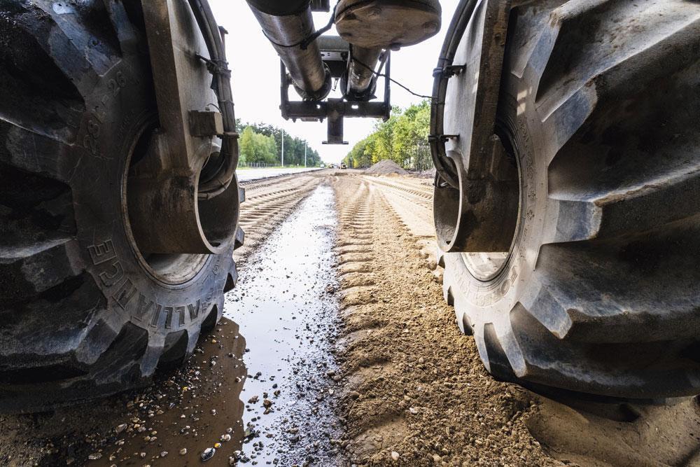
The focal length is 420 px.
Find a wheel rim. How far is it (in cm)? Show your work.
Pixel: (145, 258)
Edges: (137, 127), (173, 285)
Apparent size = sqrt((173 - 137)^2 + (285 - 127)^2) = 162 px
Physical size ≈ 69.9 cm
Distance from the camera = focal length * physical size / apparent size = 420 * 69.9 / 162 = 181.2 cm
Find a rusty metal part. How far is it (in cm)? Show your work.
Pixel: (333, 104)
Edges: (281, 103), (389, 100)
Apparent size = sqrt((389 - 281)^2 + (103 - 100)^2) = 108 px
Physical size ≈ 89.6 cm
Distance from the camera = focal length * physical size / apparent size = 420 * 89.6 / 108 = 348.4 cm
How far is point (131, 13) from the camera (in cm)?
144.6
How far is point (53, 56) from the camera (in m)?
1.224
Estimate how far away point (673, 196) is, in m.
1.113
